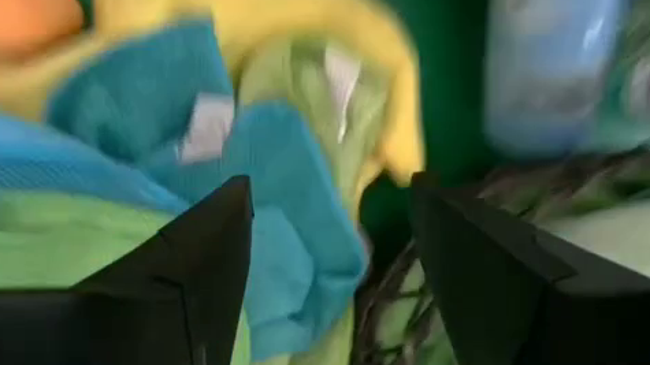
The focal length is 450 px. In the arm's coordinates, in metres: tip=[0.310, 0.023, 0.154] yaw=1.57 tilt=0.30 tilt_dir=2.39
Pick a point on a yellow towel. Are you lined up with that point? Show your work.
Yellow towel: at (259, 4)
Spot straight below the gripper: (259, 129)
Error right in the picture ~ -0.001 m
Error up in the picture ~ 0.060 m
Picture right, in the arm's axes = (cos(yaw), sin(yaw)) = (cos(1.57), sin(1.57)) = (0.001, 1.000)
Picture up, in the arm's axes = (-sin(yaw), cos(yaw)) = (-1.000, 0.001)
Move = error right * picture right + error up * picture up = -0.001 * (0.001, 1.000) + 0.060 * (-1.000, 0.001) = (-0.060, -0.001) m
New position = tip + move = (0.310, 0.023) + (-0.060, -0.001) = (0.250, 0.022) m
Length of the move = sqrt((-0.060)**2 + (-0.001)**2) = 0.060 m
Lined up (within 0.02 m)? 0.060 >= 0.02, so no
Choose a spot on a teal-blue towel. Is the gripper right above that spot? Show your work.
Teal-blue towel: at (259, 167)
Spot straight below the gripper: (259, 129)
Error right in the picture ~ 0.000 m
Error up in the picture ~ -0.019 m
Picture right, in the arm's axes = (cos(yaw), sin(yaw)) = (cos(1.57), sin(1.57)) = (0.001, 1.000)
Picture up, in the arm's axes = (-sin(yaw), cos(yaw)) = (-1.000, 0.001)
Move = error right * picture right + error up * picture up = 0.000 * (0.001, 1.000) + (-0.019) * (-1.000, 0.001) = (0.019, 0.000) m
New position = tip + move = (0.310, 0.023) + (0.019, 0.000) = (0.329, 0.023) m
Length of the move = sqrt(0.019**2 + 0.000**2) = 0.019 m
Lined up (within 0.02 m)? 0.019 < 0.02, so yes
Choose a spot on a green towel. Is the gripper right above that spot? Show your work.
Green towel: at (0, 244)
Spot straight below the gripper: (259, 129)
Error right in the picture ~ -0.094 m
Error up in the picture ~ -0.024 m
Picture right, in the arm's axes = (cos(yaw), sin(yaw)) = (cos(1.57), sin(1.57)) = (0.001, 1.000)
Picture up, in the arm's axes = (-sin(yaw), cos(yaw)) = (-1.000, 0.001)
Move = error right * picture right + error up * picture up = -0.094 * (0.001, 1.000) + (-0.024) * (-1.000, 0.001) = (0.024, -0.094) m
New position = tip + move = (0.310, 0.023) + (0.024, -0.094) = (0.334, -0.071) m
Length of the move = sqrt(0.024**2 + (-0.094)**2) = 0.097 m
Lined up (within 0.02 m)? 0.097 >= 0.02, so no
